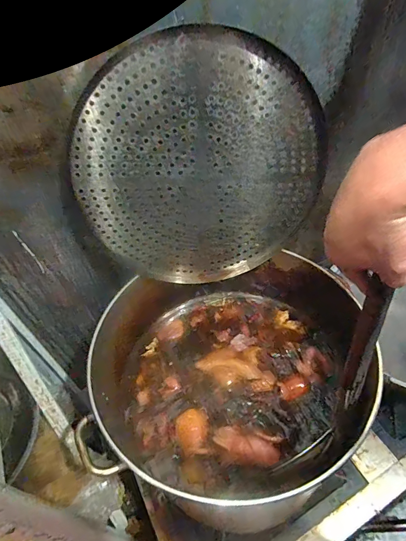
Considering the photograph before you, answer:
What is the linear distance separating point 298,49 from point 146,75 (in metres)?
0.336

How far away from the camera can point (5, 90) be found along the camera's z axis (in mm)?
504

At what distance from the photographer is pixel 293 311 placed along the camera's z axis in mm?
825

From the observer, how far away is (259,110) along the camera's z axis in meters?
0.573

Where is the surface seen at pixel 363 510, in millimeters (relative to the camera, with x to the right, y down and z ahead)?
(406, 608, 862)

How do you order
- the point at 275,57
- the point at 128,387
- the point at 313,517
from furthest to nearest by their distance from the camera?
the point at 313,517
the point at 128,387
the point at 275,57

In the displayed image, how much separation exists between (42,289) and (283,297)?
0.551 m

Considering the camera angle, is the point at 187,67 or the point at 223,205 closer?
the point at 187,67

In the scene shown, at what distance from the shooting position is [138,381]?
0.793m

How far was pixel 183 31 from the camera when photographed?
49.2 centimetres

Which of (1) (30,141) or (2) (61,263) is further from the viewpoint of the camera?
(2) (61,263)

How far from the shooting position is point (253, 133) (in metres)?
0.596

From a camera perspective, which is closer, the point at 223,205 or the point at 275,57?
the point at 275,57

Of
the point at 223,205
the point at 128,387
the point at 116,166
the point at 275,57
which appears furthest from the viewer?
the point at 128,387

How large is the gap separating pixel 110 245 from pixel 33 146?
0.220 meters

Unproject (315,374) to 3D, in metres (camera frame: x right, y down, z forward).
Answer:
(0.243, 0.225, 0.733)

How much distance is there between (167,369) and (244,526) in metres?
0.453

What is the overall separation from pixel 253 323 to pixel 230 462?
0.317 m

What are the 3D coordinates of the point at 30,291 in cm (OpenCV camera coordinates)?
(-37.1, 4.4, 73.0)

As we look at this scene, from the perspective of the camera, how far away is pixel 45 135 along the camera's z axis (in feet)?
1.847

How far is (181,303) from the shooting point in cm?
91.0

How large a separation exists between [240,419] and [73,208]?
54.0cm

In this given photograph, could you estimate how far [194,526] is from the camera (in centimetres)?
85.3
